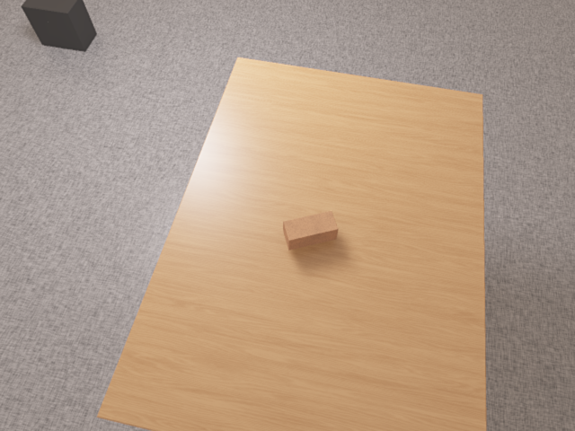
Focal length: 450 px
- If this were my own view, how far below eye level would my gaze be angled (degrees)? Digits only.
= 60
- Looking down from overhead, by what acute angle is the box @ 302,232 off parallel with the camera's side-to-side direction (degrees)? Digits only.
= 15
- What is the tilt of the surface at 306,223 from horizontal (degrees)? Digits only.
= 0
